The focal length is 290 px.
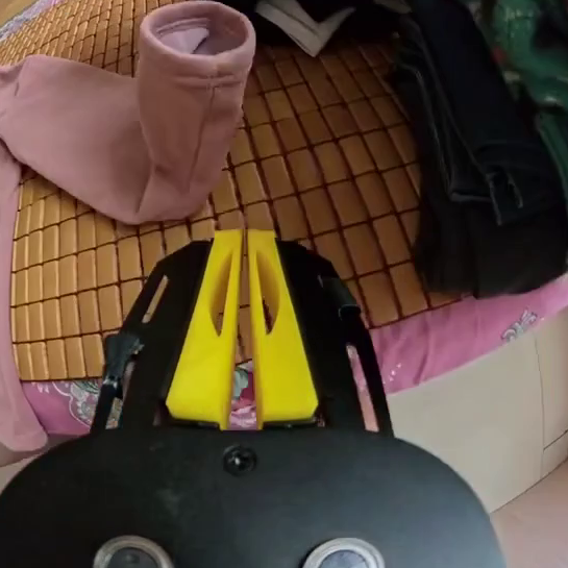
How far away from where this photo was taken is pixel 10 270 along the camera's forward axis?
235 millimetres

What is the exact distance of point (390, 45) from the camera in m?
0.25

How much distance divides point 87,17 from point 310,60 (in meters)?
0.48

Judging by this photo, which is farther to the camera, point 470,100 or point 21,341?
point 21,341

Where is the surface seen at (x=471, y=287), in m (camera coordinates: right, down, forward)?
(0.138, 0.007, 0.195)

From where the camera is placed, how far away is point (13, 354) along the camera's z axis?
0.22 metres

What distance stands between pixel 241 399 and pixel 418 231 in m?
0.19

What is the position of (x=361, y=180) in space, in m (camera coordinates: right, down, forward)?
(0.067, -0.085, 0.234)

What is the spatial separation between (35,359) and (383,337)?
32.3 cm

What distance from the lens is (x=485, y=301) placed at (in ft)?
0.72

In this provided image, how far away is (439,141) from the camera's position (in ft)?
0.63

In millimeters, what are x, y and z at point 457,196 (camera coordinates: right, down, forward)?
(124, -56, 182)

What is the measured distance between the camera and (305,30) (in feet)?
0.74

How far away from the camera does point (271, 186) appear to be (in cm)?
23.8

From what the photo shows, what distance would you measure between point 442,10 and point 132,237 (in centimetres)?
33.2

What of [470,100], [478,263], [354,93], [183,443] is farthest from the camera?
[354,93]

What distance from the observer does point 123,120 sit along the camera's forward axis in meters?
0.25

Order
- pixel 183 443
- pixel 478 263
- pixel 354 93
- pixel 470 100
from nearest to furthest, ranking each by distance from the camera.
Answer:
pixel 183 443 < pixel 470 100 < pixel 478 263 < pixel 354 93

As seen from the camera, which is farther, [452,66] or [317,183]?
[317,183]

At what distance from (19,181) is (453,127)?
46.7cm

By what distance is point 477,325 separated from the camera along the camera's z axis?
22.5cm

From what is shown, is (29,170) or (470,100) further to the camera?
(29,170)

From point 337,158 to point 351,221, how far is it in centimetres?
5.9
